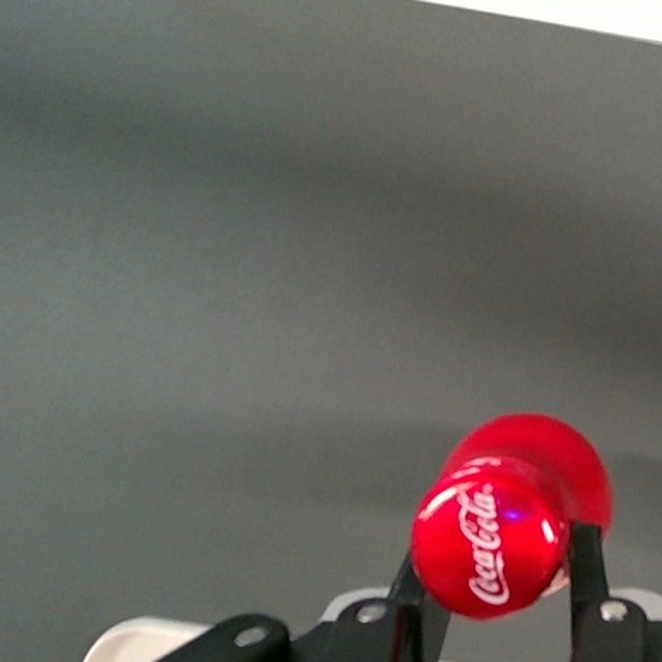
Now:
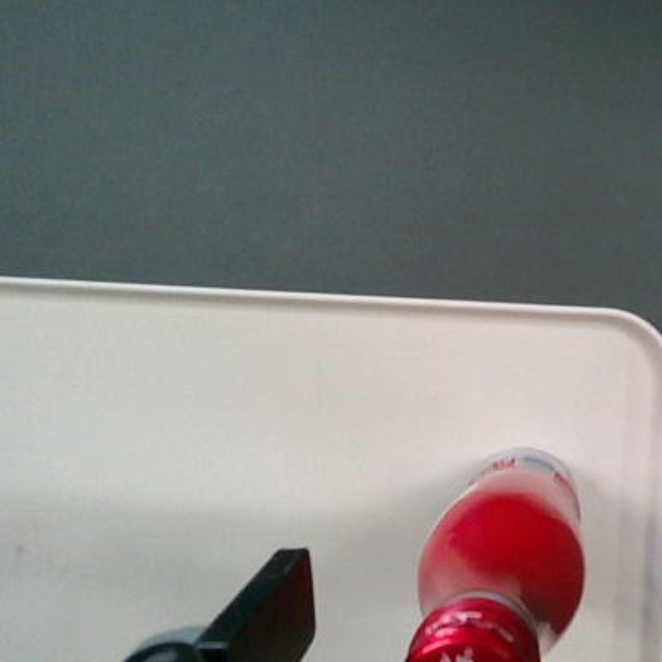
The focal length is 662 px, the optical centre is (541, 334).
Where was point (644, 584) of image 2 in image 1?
out of view
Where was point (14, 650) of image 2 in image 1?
out of view
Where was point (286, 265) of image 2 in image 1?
hidden
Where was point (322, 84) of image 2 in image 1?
hidden
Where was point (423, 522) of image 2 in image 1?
out of view
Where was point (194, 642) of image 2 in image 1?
on the gripper
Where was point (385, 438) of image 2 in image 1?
out of view
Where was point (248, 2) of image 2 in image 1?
[393, 403]
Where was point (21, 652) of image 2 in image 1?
out of view
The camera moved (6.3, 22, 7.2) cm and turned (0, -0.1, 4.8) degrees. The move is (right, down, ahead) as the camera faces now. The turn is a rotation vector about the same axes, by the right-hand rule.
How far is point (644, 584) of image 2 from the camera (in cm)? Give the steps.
Same point in image 1: out of view, so can't triangulate
Depth ≈ 31.4 cm
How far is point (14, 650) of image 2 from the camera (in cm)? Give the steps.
Same point in image 1: out of view, so can't triangulate
Depth ≈ 31.5 cm
